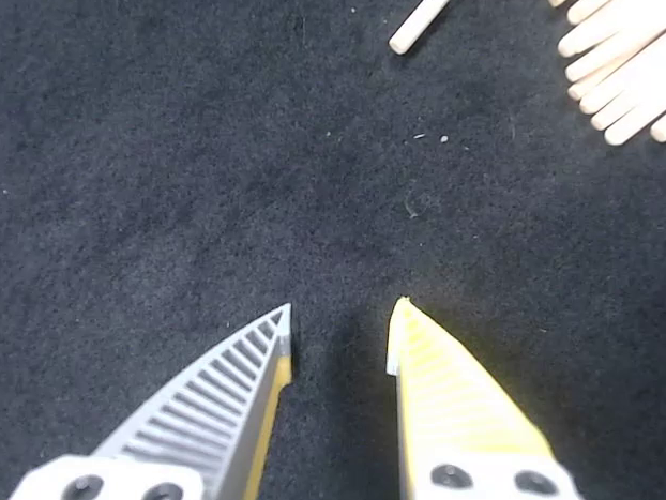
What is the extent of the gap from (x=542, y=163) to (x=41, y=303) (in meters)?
0.158

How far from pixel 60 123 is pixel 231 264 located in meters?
0.076

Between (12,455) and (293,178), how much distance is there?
0.403 ft

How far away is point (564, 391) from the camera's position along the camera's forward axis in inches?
5.21

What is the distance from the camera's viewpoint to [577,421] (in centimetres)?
13.1

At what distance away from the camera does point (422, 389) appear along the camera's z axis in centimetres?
9.4

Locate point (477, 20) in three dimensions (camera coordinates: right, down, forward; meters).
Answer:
(0.043, -0.068, 0.146)

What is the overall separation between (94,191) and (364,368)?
102mm

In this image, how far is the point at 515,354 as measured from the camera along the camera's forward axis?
0.442 feet

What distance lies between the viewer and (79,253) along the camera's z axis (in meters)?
0.153

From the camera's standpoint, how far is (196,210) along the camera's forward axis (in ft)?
0.492

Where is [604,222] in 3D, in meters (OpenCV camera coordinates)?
(0.074, -0.008, 0.136)

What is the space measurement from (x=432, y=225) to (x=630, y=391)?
67 mm

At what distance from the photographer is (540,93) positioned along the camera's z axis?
0.141 m

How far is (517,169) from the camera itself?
140 millimetres

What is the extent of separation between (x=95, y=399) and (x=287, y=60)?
12.0cm

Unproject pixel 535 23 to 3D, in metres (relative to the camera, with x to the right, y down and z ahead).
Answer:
(0.059, -0.066, 0.144)

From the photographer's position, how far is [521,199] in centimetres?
13.9
